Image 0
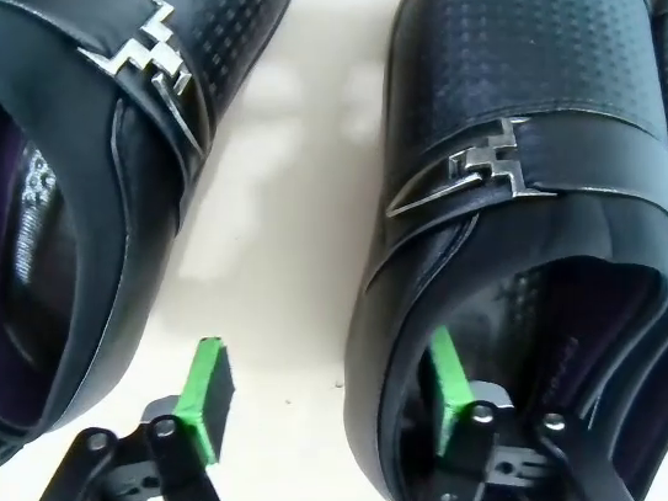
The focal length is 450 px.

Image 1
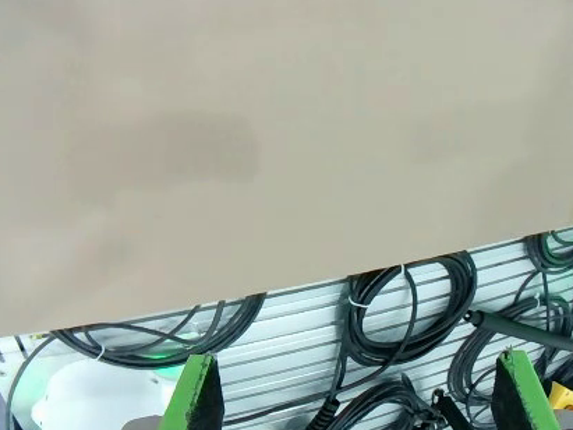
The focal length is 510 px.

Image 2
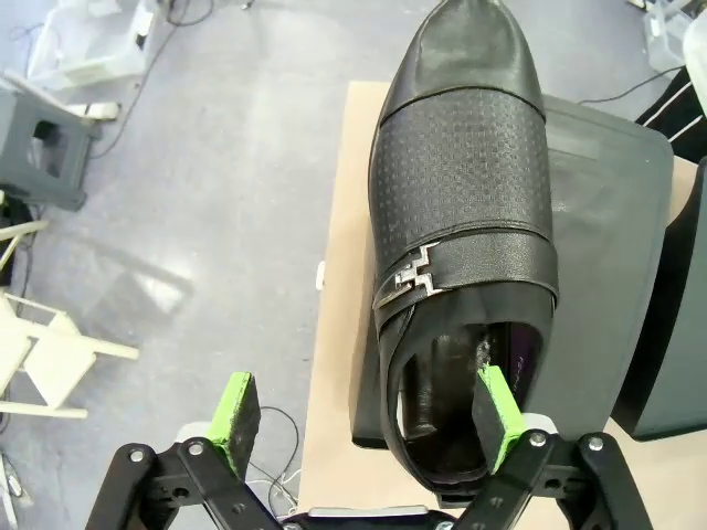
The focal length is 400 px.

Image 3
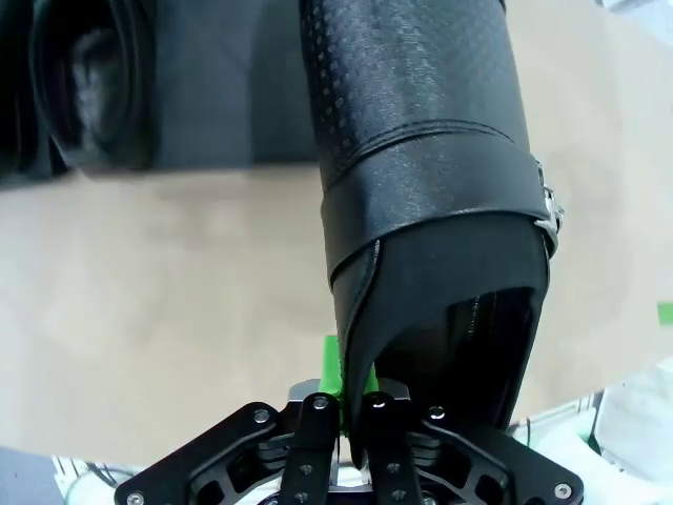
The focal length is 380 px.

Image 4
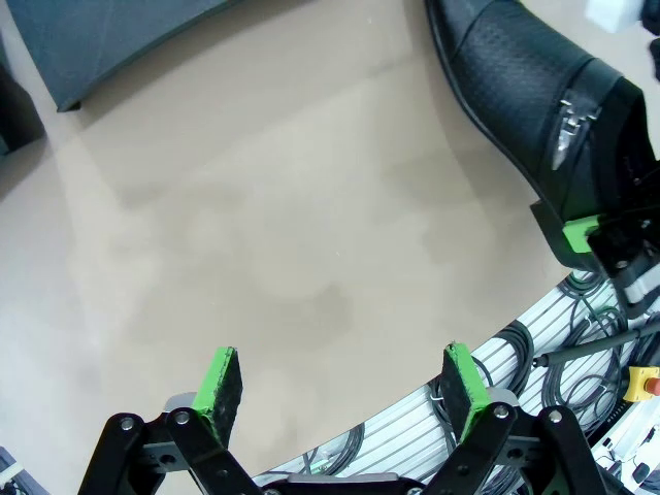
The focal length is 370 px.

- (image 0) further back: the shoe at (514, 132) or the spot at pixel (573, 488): the shoe at (514, 132)
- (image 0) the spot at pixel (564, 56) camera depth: 11 centimeters
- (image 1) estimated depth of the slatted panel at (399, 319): 60 centimeters
